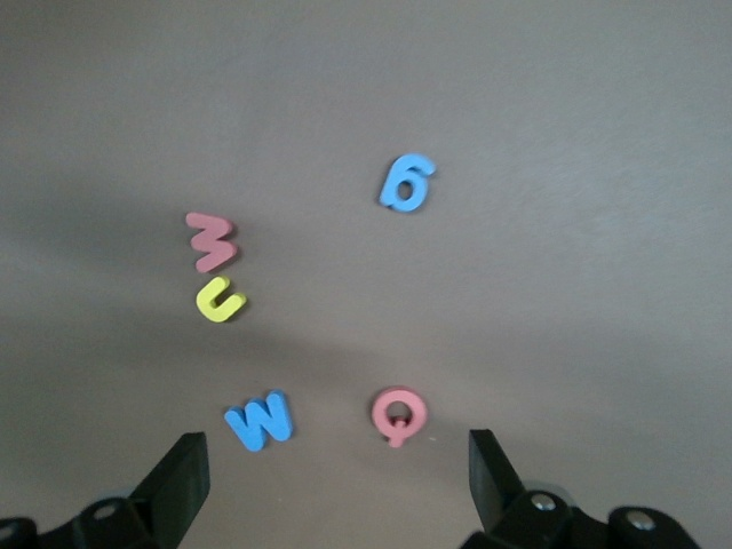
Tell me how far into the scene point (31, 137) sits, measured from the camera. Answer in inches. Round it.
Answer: The depth is 10in.
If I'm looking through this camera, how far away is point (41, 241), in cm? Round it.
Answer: 27cm from the camera.
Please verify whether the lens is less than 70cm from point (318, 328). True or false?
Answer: True.
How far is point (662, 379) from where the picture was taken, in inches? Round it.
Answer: The depth is 11in.
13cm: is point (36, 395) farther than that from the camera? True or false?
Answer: True.
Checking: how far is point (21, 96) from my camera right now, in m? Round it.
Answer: Maybe 0.26m.
